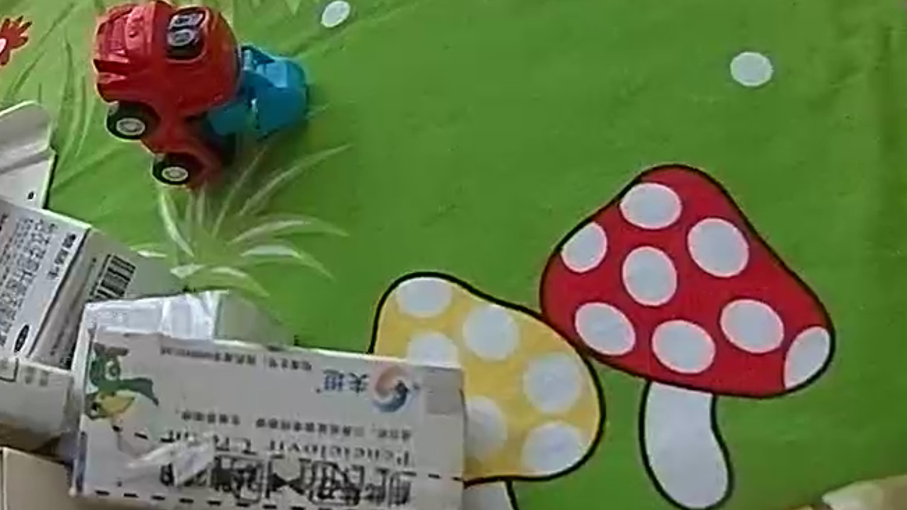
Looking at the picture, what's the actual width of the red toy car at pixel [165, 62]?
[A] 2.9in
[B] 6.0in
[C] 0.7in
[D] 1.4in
[D] 1.4in
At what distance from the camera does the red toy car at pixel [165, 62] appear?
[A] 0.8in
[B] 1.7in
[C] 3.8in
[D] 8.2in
[D] 8.2in
